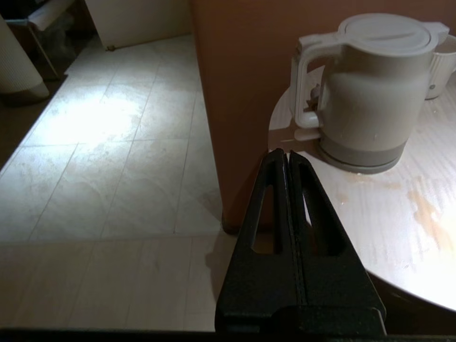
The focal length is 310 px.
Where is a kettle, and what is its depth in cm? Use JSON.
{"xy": [380, 46], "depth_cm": 35.8}
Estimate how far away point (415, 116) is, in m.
0.427
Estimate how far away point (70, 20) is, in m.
2.400
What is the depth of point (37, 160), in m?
1.680
